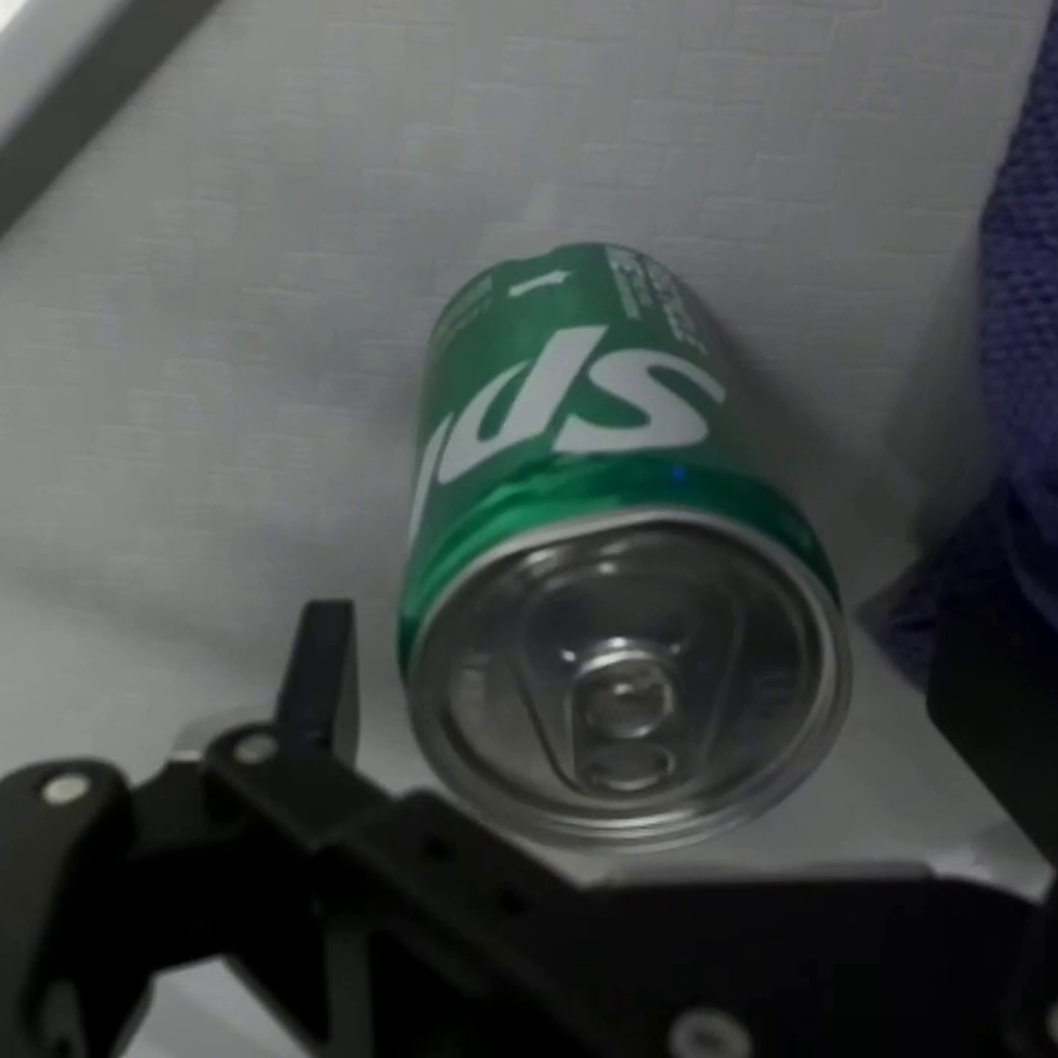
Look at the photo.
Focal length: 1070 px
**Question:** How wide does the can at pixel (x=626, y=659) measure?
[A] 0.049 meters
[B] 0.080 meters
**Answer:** [A] 0.049 meters

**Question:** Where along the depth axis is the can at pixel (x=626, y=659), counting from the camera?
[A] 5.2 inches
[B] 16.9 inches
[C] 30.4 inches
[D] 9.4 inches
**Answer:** [A] 5.2 inches

